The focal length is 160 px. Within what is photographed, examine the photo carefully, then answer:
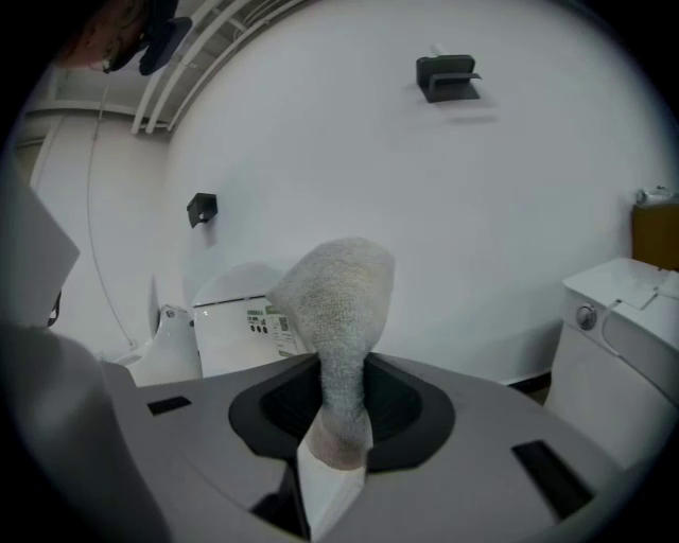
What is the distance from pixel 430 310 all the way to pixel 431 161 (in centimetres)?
45.6

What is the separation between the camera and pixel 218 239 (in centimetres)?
77.4

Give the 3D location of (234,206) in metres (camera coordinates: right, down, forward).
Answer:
(-0.535, -0.337, 0.681)

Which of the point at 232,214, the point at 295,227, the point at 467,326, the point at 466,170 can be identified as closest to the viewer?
the point at 466,170

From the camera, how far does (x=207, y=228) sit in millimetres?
807

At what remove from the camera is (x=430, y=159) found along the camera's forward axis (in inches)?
15.05

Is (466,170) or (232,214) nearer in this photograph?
(466,170)

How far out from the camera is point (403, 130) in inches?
15.20

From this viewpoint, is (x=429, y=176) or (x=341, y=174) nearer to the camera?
(x=429, y=176)

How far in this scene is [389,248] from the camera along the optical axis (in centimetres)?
47.4

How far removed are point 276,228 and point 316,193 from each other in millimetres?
220

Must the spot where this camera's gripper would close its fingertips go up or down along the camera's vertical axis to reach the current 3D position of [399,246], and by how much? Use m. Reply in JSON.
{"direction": "up", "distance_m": 0.134}

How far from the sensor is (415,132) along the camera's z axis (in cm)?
37.5

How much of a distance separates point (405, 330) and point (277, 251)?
0.569 meters

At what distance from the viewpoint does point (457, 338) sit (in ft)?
1.416

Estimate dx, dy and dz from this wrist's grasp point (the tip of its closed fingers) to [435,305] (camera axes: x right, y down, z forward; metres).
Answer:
(0.299, 0.049, 0.343)

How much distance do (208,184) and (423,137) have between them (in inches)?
45.82

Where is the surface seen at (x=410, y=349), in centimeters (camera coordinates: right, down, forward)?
(23.9, 26.7, 50.3)

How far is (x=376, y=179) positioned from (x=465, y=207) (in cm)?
28.0

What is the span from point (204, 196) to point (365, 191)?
86.9 centimetres

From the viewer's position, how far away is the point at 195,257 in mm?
920

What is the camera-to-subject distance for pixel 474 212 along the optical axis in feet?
1.210

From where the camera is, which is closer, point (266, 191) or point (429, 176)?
point (429, 176)

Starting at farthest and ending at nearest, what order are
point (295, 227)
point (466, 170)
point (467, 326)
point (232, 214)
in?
point (232, 214) > point (295, 227) > point (467, 326) > point (466, 170)

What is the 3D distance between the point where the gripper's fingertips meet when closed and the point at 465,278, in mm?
479

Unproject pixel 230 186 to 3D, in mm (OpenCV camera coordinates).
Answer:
(-579, -456, 675)

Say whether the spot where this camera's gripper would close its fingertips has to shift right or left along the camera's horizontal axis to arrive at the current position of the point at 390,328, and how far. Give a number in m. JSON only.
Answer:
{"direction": "right", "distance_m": 0.175}
